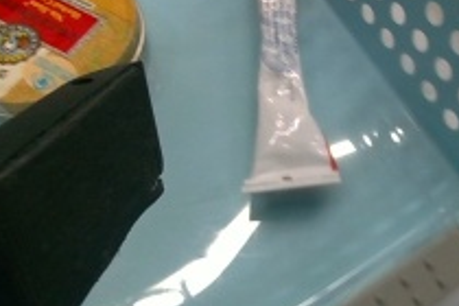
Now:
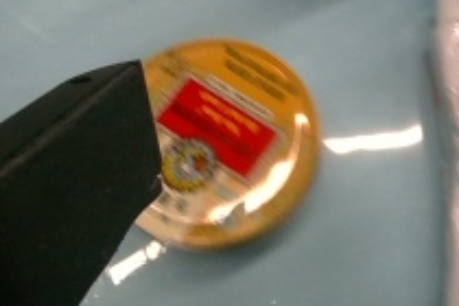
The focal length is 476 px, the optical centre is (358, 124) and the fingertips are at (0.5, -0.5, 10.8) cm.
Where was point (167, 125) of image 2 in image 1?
out of view
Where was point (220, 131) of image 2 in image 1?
[45, 18]
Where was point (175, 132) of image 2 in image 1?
[3, 20]
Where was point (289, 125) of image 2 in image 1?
[111, 14]
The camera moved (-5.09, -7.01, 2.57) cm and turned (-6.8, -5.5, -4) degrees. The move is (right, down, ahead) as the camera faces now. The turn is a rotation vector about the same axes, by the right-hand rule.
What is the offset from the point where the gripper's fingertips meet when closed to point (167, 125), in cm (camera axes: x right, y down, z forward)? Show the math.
Match in image 1: out of view, so can't triangulate
Estimated depth: about 15.1 cm
Right of the camera = (x - centre x) * depth / focal length = (167 - 358) * 15.1 / 476 = -6.1 cm
Down from the camera = (y - centre y) * depth / focal length = (125 - 124) * 15.1 / 476 = 0.0 cm
From the fingertips = (right, down, depth) - fingertips = (-6.1, 0.0, 15.1) - (0.5, -0.5, 10.8) = (-6.6, 0.5, 4.3) cm
Between the fingers? no
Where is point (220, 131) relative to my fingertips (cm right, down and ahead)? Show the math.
Match in image 1: (45, 18)
Lens distortion: small
With the camera's turn undone = (45, 18) rotated by (6.8, 5.5, 4) degrees = (107, -55)
Shift in y = -55 - 131 = -186 px
Pixels from centre = -55 - 124 = -179 px
Depth = (focal length * move down - pixels from centre * move ahead) / shift = (476 * (-7.01) - (-179) * 2.57) / (-186) = (-3336.76 - (-460.03)) / (-186) = -2876.73 / (-186) = 15.5 cm
Right of the camera = (x - centre x) * depth / focal length = (220 - 358) * 15.5 / 476 = -4.5 cm
Down from the camera = (y - centre y) * depth / focal length = (131 - 124) * 15.5 / 476 = 0.2 cm
From the fingertips = (right, down, depth) - fingertips = (-4.5, 0.2, 15.5) - (0.5, -0.5, 10.8) = (-5.0, 0.7, 4.7) cm
Between the fingers? no
